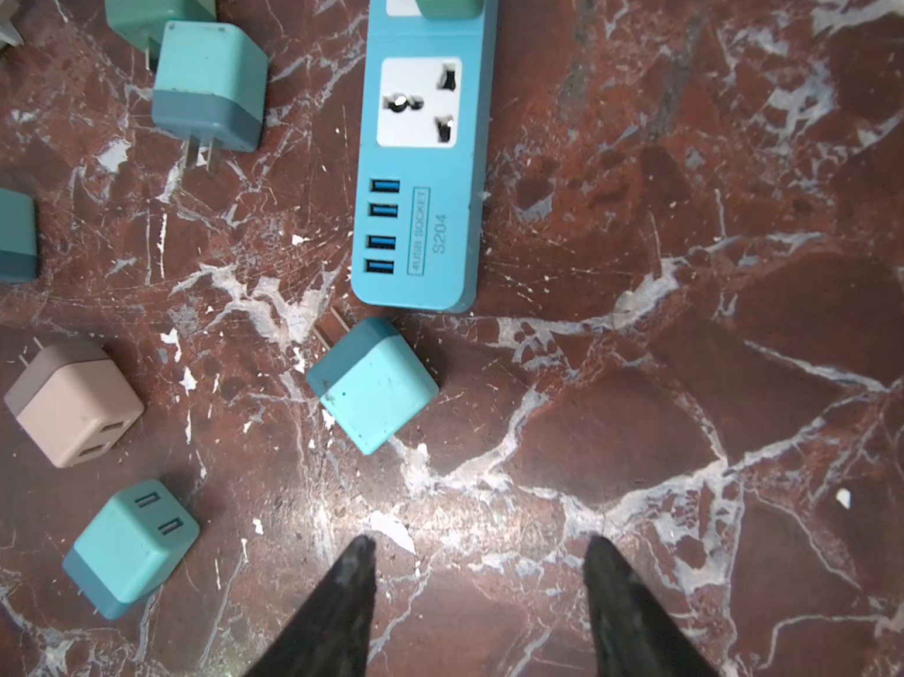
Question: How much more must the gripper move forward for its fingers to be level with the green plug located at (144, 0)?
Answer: 17.0 centimeters

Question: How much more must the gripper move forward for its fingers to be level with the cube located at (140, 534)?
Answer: 6.9 centimeters

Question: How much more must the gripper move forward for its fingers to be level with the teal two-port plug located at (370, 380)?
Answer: 8.2 centimeters

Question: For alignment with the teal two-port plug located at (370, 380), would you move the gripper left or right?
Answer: left

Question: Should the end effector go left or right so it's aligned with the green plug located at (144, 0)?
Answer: left

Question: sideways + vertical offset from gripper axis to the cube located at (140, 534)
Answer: 15.9 centimeters left, 8.2 centimeters down

